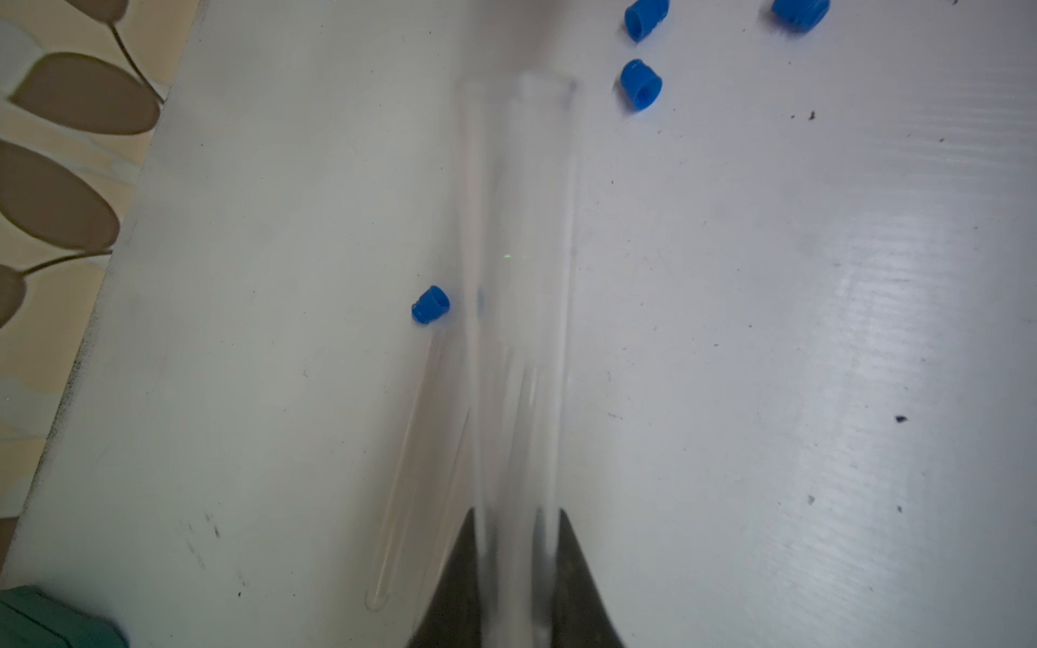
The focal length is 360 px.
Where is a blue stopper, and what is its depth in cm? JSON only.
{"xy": [430, 306], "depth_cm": 21.1}
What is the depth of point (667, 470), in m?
0.166
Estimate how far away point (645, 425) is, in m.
0.172
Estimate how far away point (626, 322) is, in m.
0.182
